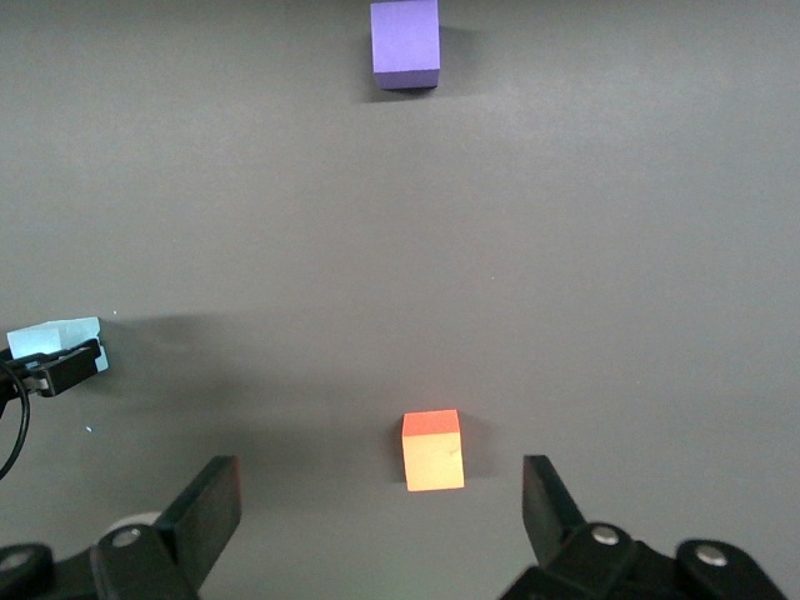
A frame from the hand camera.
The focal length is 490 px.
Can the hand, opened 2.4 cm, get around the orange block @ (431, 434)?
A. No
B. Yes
A.
